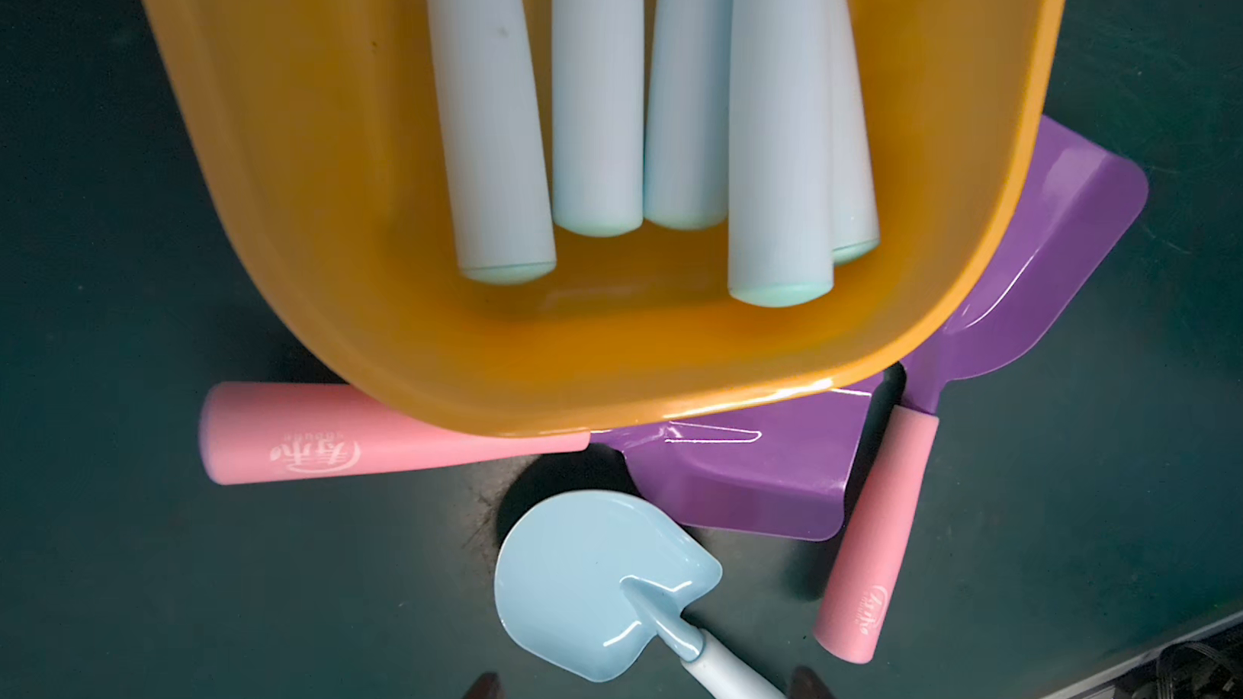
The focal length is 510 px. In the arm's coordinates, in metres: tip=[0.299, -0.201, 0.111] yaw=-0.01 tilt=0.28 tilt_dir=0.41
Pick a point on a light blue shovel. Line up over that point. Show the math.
Light blue shovel: at (595, 588)
Where the gripper would land: (586, 443)
Offset right in the image ≈ 0.002 m
Offset up in the image ≈ -0.062 m
Image right, in the arm's axes = (cos(yaw), sin(yaw)) = (cos(-0.01), sin(-0.01)) = (1.000, -0.010)
Image up, in the arm's axes = (-sin(yaw), cos(yaw)) = (0.010, 1.000)
Move = offset right * image right + offset up * image up = 0.002 * (1.000, -0.010) + (-0.062) * (0.010, 1.000) = (0.001, -0.062) m
Target = tip + move = (0.299, -0.201) + (0.001, -0.062) = (0.300, -0.263) m
Length of the move = sqrt(0.001^2 + (-0.062)^2) = 0.062 m
Lined up to begin with (within 0.02 m)? 0.062 >= 0.02, so no
